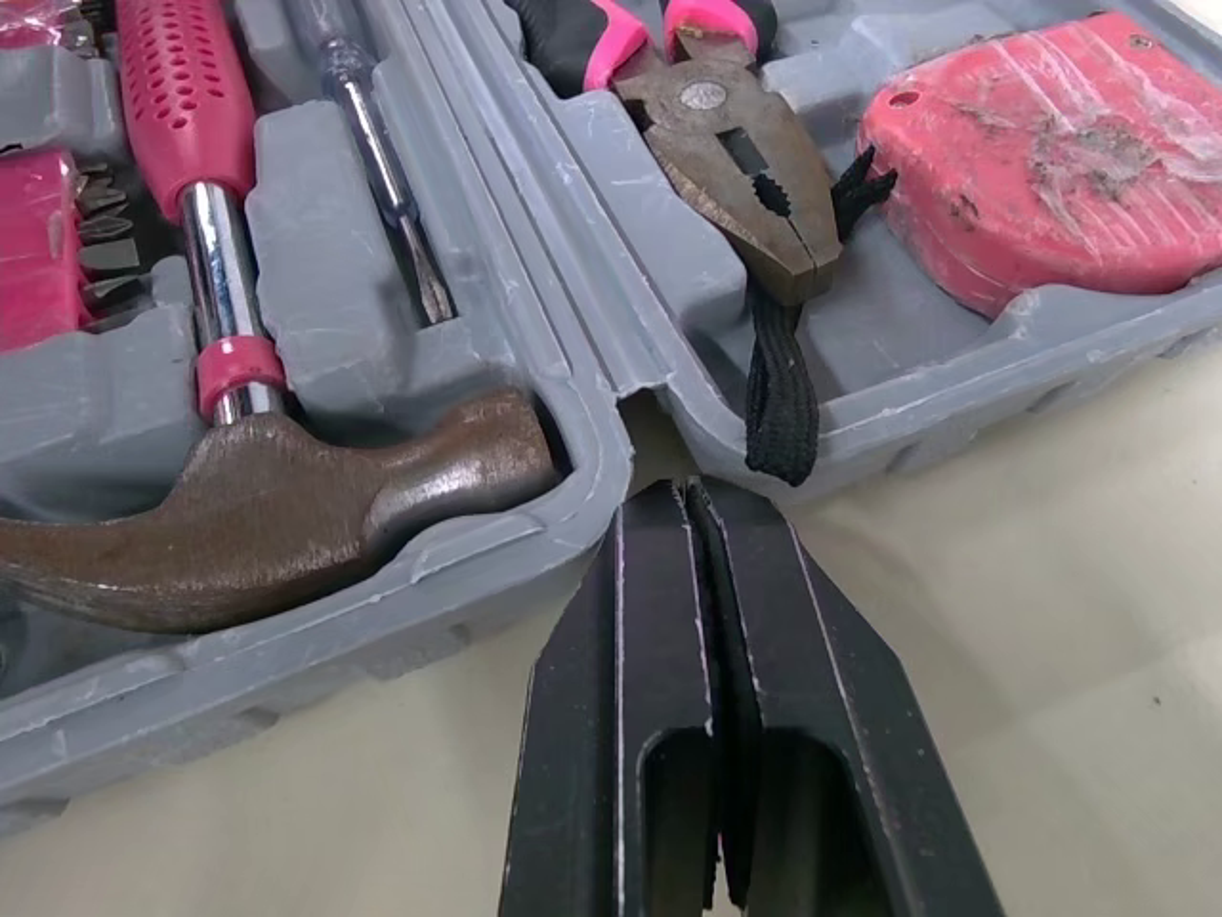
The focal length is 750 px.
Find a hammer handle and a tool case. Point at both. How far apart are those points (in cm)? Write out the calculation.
Hammer handle: at (188, 109), depth ≈ 13.4 cm
Tool case: at (596, 291), depth ≈ 11.1 cm
Difference across the image ≈ 8.4 cm
Depth difference = 13.4 - 11.1 = 2.3 cm
Straight-line distance = sqrt(difference across the image^2 + depth difference^2) = sqrt(8.4^2 + 2.3^2) = 8.7 cm
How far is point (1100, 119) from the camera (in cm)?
11.9
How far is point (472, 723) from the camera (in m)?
0.096
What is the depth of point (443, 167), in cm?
12.9
